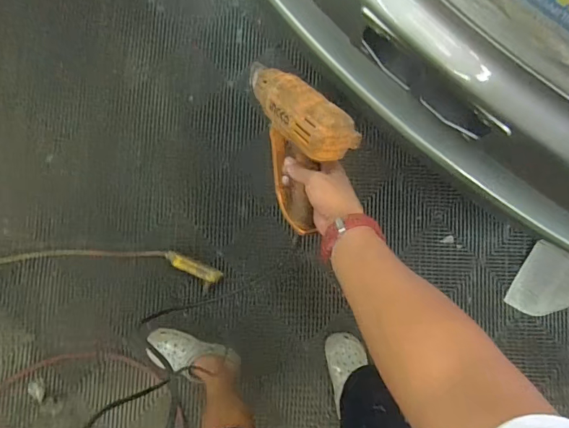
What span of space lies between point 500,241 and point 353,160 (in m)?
0.546

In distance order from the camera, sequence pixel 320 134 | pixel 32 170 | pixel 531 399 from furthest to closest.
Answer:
pixel 32 170, pixel 320 134, pixel 531 399

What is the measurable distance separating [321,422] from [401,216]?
0.699 metres

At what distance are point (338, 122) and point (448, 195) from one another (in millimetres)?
963

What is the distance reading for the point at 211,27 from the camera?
143.9 cm

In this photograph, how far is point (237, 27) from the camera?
1432mm

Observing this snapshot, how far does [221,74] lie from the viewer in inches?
57.69

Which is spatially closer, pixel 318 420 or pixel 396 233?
pixel 318 420

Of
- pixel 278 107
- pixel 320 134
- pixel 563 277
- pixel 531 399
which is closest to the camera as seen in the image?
pixel 531 399

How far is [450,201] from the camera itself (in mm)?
1349

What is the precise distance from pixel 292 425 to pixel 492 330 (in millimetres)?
731

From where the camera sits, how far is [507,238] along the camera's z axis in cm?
133.9

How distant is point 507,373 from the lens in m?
0.316

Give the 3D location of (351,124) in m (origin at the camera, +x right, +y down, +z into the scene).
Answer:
(0.084, -0.112, 0.521)

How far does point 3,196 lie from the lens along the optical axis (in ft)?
4.602

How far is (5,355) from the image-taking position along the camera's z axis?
1.293m

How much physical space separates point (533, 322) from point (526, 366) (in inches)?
6.23

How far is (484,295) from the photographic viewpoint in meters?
1.365

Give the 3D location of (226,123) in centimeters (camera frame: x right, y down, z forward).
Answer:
(-21.0, -32.4, 149.3)

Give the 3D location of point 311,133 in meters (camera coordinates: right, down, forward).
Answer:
(0.033, -0.099, 0.511)

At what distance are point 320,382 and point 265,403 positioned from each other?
193mm

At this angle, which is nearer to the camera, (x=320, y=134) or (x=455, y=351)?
(x=455, y=351)

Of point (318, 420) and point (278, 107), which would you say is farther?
point (318, 420)
